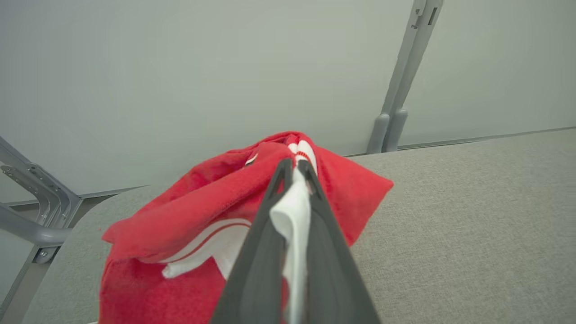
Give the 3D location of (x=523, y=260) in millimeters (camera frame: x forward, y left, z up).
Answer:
(220, -250, -95)

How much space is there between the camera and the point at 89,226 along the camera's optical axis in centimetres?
28.6

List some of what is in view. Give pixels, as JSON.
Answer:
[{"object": "garment", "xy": [194, 211]}]

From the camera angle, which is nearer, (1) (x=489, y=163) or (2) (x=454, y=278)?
(2) (x=454, y=278)

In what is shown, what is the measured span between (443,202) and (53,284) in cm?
46.3

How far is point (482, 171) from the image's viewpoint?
0.288 metres

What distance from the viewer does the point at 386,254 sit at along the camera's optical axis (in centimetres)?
22.6

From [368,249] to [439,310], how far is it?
7.8 centimetres

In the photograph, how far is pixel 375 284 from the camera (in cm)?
20.8

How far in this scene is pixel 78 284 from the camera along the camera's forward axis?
227mm

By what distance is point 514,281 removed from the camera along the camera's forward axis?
0.684 ft

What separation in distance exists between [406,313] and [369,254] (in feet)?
0.191

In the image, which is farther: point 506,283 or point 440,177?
point 440,177

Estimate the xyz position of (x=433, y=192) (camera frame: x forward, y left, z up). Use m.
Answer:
(0.269, -0.179, -0.025)

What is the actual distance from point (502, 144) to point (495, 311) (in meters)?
0.258

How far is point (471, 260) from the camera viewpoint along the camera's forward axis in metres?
0.218

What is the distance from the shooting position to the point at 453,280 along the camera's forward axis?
0.679 ft
